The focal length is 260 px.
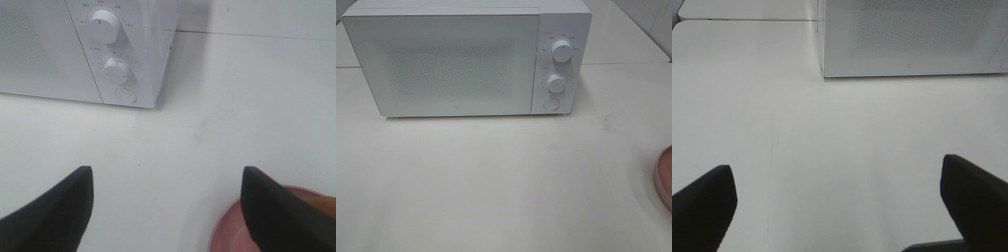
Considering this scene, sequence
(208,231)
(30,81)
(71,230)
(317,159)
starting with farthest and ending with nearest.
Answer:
(30,81) > (317,159) > (208,231) > (71,230)

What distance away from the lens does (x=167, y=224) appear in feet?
1.152

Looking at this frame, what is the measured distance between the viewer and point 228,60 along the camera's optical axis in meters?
0.535

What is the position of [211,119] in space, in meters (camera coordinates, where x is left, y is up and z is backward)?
(-0.074, -0.006, -0.449)

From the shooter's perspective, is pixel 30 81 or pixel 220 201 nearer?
pixel 220 201

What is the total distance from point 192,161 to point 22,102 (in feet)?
1.091

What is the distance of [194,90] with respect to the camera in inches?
19.30

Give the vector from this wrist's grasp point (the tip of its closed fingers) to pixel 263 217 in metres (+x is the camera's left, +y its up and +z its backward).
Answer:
(-0.036, -0.007, 0.021)

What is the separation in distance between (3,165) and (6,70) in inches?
6.02

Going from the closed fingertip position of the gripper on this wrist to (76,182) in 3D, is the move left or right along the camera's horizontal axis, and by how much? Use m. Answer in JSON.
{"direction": "left", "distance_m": 0.034}

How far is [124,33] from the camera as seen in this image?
330 millimetres

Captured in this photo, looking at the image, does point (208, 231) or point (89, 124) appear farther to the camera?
point (89, 124)

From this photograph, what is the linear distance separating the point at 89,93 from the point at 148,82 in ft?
0.377

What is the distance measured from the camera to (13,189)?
1.277ft

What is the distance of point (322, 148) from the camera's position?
1.346 ft

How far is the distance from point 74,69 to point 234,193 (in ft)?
0.983

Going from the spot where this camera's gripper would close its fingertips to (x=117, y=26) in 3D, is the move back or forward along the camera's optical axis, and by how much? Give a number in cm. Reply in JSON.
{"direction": "forward", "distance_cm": 19.4}

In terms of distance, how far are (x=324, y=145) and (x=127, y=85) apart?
1.053 ft

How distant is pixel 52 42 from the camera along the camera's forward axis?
0.368 meters

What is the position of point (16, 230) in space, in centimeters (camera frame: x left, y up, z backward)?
(3.9, -2.9, -6.7)

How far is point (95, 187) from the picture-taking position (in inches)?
15.21

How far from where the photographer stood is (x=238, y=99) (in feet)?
1.552

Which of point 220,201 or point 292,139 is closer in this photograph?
point 220,201

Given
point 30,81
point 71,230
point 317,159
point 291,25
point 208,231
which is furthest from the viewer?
point 291,25

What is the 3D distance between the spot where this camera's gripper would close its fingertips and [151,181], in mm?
276

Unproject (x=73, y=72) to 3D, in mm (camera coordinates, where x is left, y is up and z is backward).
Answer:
(147, 68, -409)

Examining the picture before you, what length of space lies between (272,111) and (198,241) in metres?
0.250
